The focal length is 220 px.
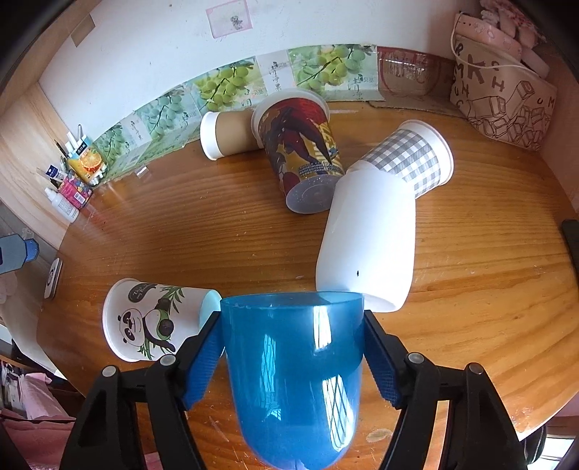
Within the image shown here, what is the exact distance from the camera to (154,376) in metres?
0.060

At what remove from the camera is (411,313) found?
0.148 metres

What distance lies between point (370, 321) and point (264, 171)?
21.3cm

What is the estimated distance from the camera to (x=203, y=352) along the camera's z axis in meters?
0.082

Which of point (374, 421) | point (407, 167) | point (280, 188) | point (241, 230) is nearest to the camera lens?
point (374, 421)

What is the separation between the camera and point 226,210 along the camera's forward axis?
9.19 inches

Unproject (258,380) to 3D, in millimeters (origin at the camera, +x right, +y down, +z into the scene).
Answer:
(-14, 53, 83)

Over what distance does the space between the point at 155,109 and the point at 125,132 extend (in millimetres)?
128

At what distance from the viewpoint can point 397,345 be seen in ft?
0.269

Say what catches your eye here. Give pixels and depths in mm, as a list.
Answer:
- white cup (367,246): 123 mm
- blue cup (293,376): 81 mm

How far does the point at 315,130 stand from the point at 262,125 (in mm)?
60

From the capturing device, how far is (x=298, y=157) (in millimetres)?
163

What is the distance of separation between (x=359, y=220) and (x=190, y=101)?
17.66 inches

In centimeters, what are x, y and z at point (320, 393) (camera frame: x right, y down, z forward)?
(1.2, 5.9, 8.2)

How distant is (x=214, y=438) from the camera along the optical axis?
0.127 meters

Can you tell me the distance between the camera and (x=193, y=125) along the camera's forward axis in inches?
15.17

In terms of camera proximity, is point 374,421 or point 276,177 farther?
point 276,177
